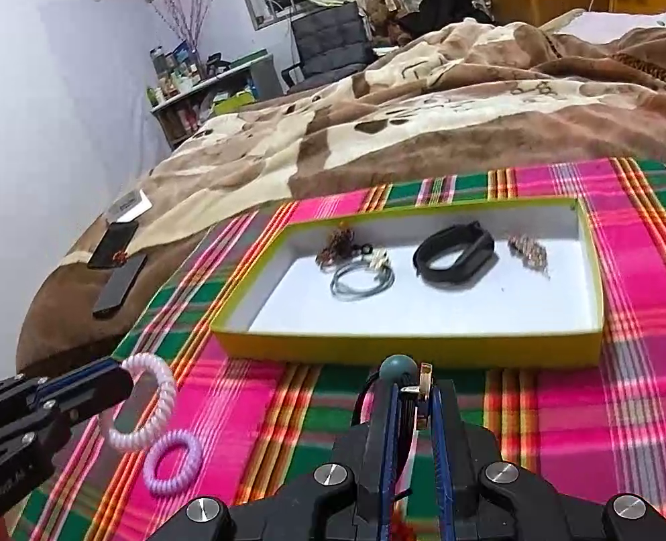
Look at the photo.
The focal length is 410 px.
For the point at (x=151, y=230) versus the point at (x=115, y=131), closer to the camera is the point at (x=151, y=230).
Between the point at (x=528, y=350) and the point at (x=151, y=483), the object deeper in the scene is the point at (x=151, y=483).
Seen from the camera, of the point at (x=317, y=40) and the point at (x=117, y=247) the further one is the point at (x=317, y=40).
